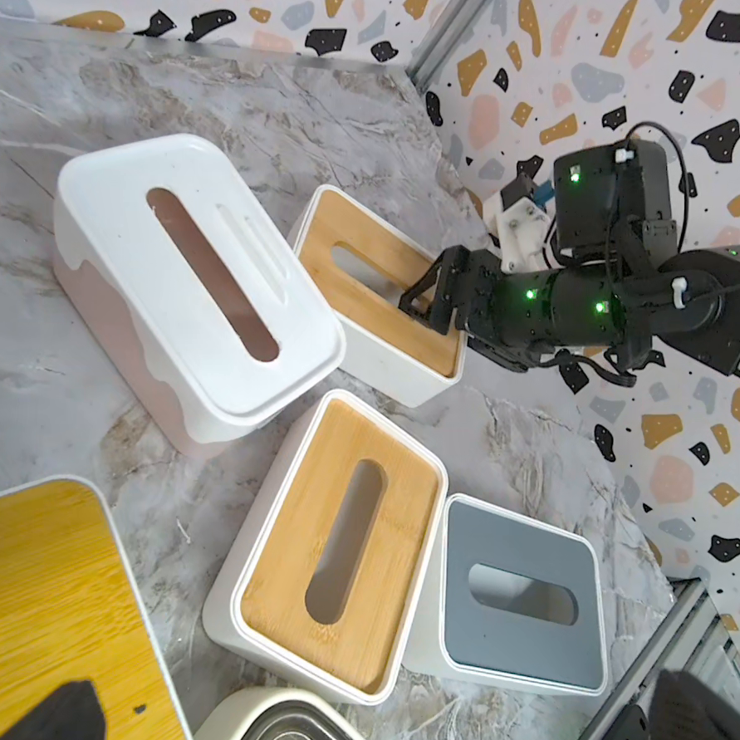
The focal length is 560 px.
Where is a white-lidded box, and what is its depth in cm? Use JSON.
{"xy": [198, 301], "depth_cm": 35.4}
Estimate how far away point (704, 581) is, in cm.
71.4
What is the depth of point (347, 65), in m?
0.69
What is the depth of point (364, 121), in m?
0.66
